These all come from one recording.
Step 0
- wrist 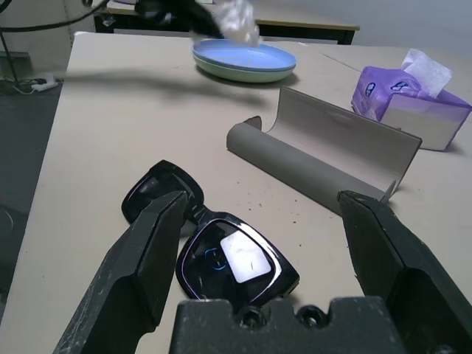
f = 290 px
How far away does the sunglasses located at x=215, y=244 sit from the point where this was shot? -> About 0.170 meters
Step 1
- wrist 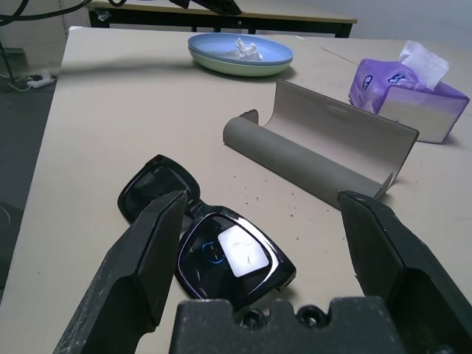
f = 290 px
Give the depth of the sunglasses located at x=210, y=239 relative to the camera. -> About 0.172 meters
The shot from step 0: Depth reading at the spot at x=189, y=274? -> About 0.164 meters
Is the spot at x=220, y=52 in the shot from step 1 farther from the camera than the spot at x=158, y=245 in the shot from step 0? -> Yes
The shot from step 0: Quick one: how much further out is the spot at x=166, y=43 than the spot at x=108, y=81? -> About 0.234 meters
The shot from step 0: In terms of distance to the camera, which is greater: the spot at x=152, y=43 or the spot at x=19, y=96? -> The spot at x=19, y=96
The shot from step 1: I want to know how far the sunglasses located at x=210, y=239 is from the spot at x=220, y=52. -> About 0.457 meters
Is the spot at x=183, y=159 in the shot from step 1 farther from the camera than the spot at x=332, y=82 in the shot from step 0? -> No
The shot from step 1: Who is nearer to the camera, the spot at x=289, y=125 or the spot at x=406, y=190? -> The spot at x=406, y=190
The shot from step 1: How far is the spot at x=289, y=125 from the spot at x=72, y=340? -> About 0.302 meters
